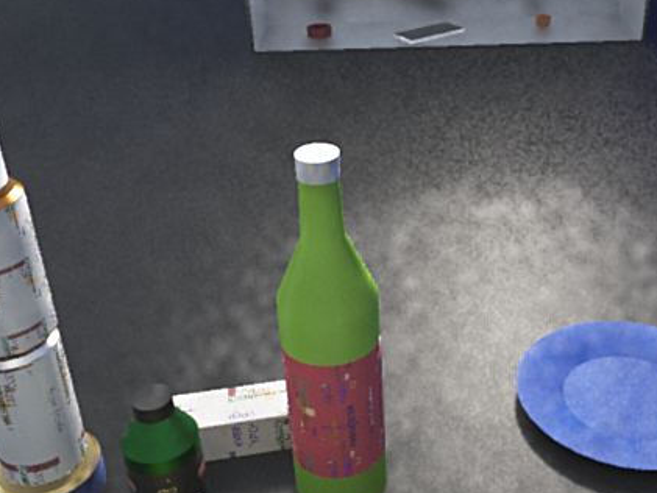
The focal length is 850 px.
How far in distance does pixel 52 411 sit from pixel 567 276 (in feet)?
1.891

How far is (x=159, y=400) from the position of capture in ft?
2.115

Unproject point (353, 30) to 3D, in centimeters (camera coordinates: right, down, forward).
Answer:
(5.6, -47.9, 187.3)

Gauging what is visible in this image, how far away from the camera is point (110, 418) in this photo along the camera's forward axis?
32.29 inches

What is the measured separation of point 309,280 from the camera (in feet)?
1.975

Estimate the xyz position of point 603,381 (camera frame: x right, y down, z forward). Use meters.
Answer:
(0.263, 0.129, 0.804)

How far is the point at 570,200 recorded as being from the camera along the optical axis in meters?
1.134

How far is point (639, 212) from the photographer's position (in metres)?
1.091

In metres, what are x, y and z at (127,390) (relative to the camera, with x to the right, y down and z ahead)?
(-0.194, 0.140, 0.854)

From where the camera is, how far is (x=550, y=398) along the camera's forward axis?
78.1 centimetres

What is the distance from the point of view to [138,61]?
1781 millimetres

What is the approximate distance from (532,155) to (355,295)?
0.741 metres

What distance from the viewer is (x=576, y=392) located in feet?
2.604

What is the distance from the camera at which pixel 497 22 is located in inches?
73.60
